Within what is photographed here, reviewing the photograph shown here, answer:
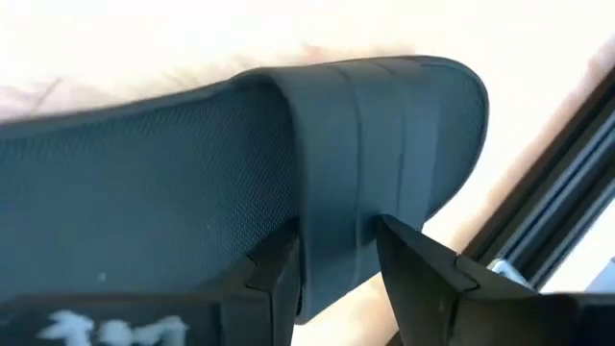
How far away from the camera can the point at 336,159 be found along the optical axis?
103 mm

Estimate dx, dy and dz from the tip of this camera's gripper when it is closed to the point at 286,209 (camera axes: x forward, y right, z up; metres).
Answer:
(0.039, -0.021, 0.002)

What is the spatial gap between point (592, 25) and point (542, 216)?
132 mm

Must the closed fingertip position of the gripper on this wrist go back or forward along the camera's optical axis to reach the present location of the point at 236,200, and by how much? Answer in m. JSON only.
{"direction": "forward", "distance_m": 0.031}

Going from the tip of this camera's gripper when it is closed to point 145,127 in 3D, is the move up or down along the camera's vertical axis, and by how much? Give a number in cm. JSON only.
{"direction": "up", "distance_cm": 3.7}

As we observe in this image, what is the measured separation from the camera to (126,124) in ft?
0.38

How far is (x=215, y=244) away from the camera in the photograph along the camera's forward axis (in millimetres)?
144

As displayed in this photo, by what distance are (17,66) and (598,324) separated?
0.555 ft

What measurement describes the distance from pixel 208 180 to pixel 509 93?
0.19m

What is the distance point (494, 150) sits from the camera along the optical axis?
20.9 cm

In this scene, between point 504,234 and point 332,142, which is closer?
point 332,142

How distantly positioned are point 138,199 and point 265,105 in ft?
0.21

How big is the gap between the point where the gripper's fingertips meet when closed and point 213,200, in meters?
0.06

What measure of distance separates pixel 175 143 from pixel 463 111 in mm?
143

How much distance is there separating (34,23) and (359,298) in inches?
8.31

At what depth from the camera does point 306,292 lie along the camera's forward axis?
0.11 m

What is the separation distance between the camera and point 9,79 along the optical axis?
11.3cm

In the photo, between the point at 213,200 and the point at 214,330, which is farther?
the point at 213,200

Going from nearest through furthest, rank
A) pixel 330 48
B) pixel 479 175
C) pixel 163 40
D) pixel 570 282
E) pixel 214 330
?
pixel 214 330, pixel 163 40, pixel 330 48, pixel 479 175, pixel 570 282

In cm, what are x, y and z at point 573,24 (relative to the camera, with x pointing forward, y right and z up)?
(19.9, 17.1, 9.7)

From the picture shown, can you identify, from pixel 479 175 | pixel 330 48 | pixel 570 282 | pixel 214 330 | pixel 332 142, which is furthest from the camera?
pixel 570 282

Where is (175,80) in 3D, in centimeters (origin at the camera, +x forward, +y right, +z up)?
(13.0, -5.6, 4.0)

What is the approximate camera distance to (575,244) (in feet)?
0.81

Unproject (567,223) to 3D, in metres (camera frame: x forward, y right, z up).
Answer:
(0.239, 0.201, -0.038)

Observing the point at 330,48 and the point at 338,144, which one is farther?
the point at 330,48

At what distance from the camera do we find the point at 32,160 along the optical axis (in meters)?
0.11

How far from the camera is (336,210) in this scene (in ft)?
0.35
